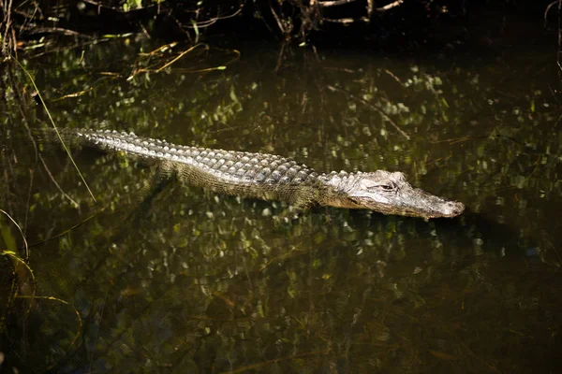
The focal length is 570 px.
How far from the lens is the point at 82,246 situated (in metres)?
4.26

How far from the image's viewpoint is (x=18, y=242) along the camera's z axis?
14.1ft

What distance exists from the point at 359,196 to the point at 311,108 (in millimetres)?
1917

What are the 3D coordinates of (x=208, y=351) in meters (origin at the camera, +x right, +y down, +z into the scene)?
(-0.43, 0.97, 3.34)

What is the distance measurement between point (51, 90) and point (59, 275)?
3.67 m

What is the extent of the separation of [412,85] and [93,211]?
3.94m

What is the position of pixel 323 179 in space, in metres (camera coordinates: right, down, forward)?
(0.36, -0.06, 4.79)

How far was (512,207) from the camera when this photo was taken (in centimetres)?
440

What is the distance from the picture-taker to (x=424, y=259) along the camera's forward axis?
156 inches

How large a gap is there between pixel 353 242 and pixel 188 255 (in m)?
1.21

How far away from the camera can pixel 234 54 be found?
25.8 ft

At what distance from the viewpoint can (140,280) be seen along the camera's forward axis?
12.9ft

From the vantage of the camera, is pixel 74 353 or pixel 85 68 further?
pixel 85 68

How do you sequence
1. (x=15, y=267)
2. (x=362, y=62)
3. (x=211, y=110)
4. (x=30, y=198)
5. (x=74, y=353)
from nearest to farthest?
(x=74, y=353) → (x=15, y=267) → (x=30, y=198) → (x=211, y=110) → (x=362, y=62)

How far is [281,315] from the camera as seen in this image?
11.7 feet

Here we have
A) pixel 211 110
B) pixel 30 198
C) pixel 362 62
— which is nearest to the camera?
pixel 30 198

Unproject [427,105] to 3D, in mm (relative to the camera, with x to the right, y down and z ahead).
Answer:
(1583, -885, 6137)

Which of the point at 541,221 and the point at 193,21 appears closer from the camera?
the point at 541,221

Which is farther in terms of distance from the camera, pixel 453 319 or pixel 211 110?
pixel 211 110

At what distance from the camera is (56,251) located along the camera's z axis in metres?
4.21

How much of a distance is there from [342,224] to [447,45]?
14.7 ft

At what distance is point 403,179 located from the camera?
4574 mm

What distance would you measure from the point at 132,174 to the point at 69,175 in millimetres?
561
